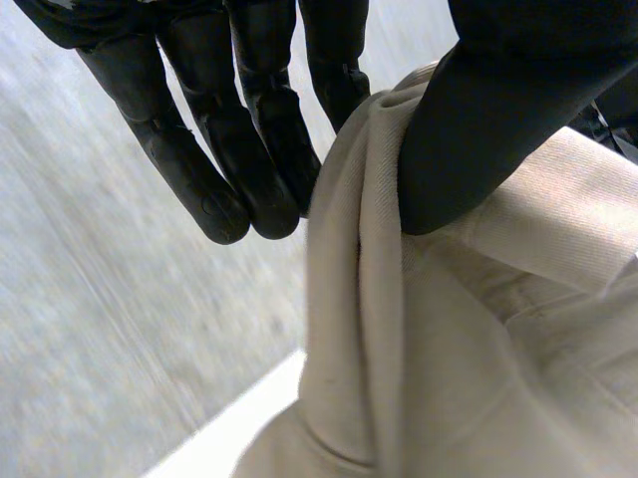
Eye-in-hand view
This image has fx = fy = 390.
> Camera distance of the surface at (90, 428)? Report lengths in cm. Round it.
about 57 cm
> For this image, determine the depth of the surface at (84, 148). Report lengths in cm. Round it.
about 60 cm
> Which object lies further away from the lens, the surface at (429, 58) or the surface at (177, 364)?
the surface at (429, 58)
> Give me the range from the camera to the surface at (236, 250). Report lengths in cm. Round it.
about 71 cm
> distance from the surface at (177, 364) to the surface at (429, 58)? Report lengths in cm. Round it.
about 96 cm
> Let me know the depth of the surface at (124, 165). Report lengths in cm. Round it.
about 63 cm
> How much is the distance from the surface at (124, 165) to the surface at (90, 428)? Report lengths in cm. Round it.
about 41 cm
